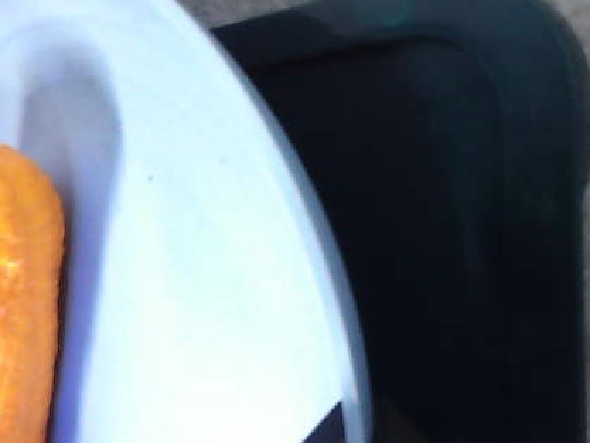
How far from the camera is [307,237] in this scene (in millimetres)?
100

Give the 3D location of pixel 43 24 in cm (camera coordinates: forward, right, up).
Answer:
(15.9, -5.8, 4.5)

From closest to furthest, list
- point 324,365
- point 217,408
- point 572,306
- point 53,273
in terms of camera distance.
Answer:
point 572,306 < point 324,365 < point 217,408 < point 53,273

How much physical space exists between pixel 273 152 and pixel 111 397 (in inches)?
4.16

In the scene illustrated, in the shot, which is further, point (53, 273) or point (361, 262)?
point (53, 273)

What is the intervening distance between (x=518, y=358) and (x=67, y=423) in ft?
0.46

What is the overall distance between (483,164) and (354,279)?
3.5 centimetres

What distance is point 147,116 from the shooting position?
147 mm

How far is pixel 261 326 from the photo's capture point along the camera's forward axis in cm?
13.5

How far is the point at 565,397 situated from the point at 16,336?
0.13 metres

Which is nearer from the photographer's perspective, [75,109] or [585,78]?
[585,78]

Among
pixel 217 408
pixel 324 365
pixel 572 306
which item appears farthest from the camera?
pixel 217 408

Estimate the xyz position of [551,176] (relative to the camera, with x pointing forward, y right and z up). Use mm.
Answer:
(99, 41, 7)

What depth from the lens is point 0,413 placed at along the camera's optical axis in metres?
0.17

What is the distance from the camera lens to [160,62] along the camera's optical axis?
137mm

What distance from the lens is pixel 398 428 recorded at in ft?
0.33

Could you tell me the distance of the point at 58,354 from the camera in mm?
188

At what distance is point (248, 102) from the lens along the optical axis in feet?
0.34

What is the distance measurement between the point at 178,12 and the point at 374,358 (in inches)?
2.83

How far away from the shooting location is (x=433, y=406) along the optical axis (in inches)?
4.62

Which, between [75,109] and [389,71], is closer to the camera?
[389,71]

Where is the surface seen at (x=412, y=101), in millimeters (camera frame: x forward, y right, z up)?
(115, 21, 22)

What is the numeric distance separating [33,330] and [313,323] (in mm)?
83
